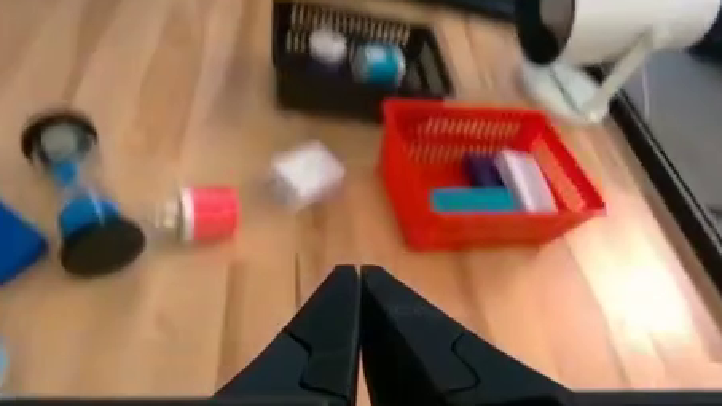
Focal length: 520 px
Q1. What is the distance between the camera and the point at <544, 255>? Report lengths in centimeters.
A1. Estimated at 42 cm.

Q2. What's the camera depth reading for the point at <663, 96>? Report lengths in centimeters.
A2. 258 cm from the camera.

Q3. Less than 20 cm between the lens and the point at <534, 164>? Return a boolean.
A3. False

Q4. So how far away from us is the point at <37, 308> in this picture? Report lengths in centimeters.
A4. Estimated at 27 cm.

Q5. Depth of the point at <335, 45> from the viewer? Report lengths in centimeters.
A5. It's about 47 cm away.

